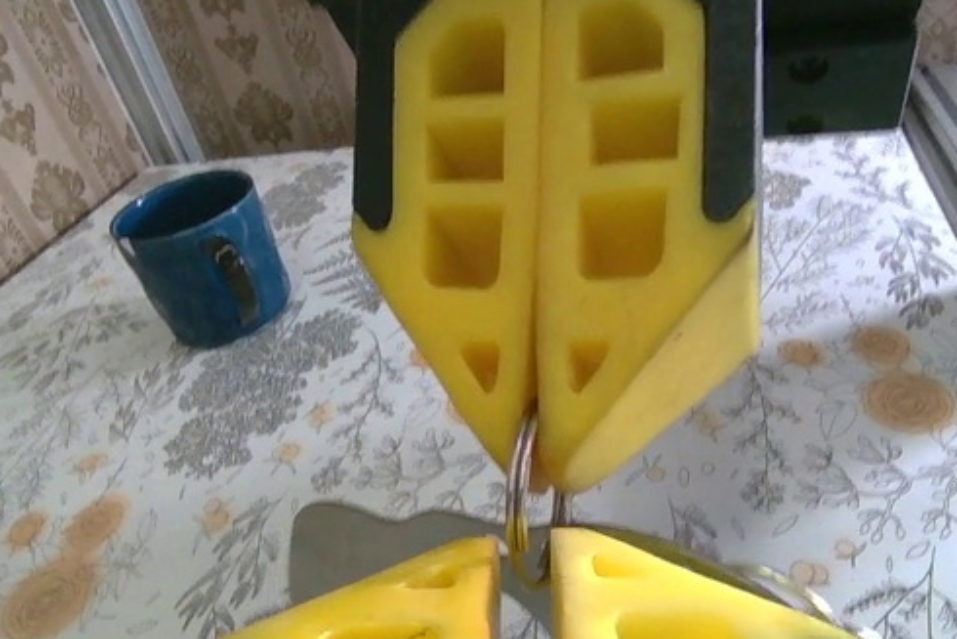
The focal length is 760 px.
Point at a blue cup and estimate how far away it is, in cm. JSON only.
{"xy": [198, 243], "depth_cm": 43.7}
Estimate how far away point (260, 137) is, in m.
0.815
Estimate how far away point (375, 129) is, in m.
0.100
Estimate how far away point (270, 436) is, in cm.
40.6
